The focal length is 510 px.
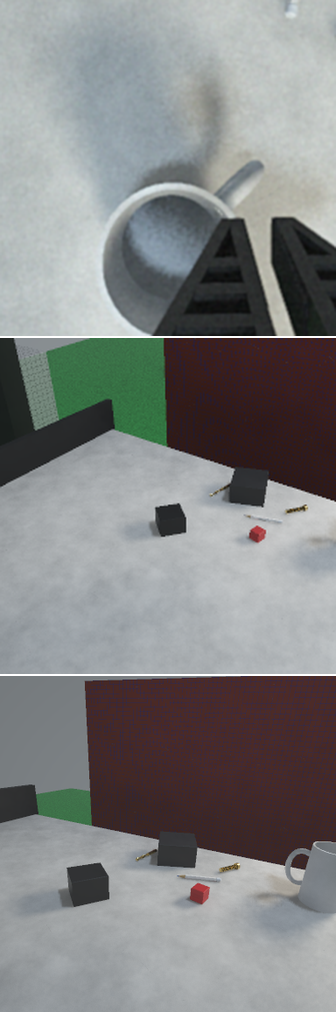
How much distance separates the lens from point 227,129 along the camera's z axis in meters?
0.372

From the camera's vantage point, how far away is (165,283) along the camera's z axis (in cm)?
36.0

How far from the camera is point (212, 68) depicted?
37.5 cm

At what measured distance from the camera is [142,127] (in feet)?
1.219

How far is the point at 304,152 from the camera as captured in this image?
370 mm
